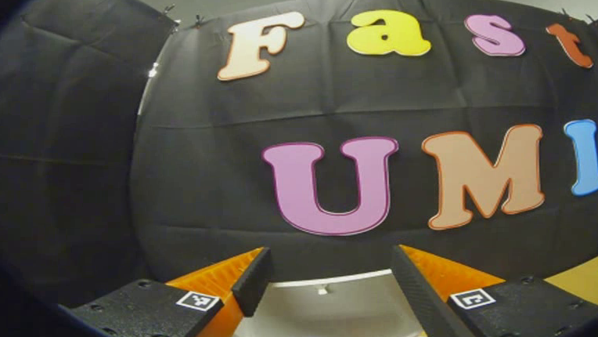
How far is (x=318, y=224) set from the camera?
579mm

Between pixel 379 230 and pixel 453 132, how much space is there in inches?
12.58

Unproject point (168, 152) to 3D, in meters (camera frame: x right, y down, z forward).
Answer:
(-0.383, -0.045, 0.649)

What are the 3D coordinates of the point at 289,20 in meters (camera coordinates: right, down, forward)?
(-0.047, -0.542, 0.672)

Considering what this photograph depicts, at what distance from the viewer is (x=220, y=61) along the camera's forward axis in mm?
693

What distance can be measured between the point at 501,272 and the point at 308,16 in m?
1.079

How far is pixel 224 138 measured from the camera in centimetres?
63.8

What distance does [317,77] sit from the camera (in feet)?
1.971

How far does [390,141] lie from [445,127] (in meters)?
0.142

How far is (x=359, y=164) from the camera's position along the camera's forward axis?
21.76 inches

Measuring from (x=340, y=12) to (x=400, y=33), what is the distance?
0.725 ft

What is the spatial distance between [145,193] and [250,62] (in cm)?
54.9

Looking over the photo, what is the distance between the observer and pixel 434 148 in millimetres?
499

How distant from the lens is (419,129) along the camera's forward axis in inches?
20.17

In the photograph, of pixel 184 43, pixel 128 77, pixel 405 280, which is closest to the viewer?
pixel 405 280

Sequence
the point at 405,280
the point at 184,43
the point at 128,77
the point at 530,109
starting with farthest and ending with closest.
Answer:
the point at 184,43, the point at 128,77, the point at 530,109, the point at 405,280

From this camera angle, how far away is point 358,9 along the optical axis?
62.3 cm

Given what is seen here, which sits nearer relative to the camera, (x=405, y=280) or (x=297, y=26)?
(x=405, y=280)

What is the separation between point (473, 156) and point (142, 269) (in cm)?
100.9

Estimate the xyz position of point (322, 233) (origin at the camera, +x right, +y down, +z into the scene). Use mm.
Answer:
(52, 178, 577)

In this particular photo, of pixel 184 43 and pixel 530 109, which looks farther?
pixel 184 43

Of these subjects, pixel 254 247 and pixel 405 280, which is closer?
pixel 405 280

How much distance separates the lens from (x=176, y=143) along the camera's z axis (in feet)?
2.138
